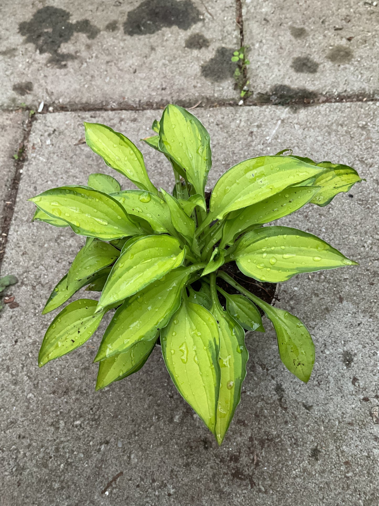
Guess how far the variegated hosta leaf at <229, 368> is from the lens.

~478mm

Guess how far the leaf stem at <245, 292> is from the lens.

~558mm

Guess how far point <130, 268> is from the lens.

~431mm

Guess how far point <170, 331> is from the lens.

~478mm

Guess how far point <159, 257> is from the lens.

~453mm

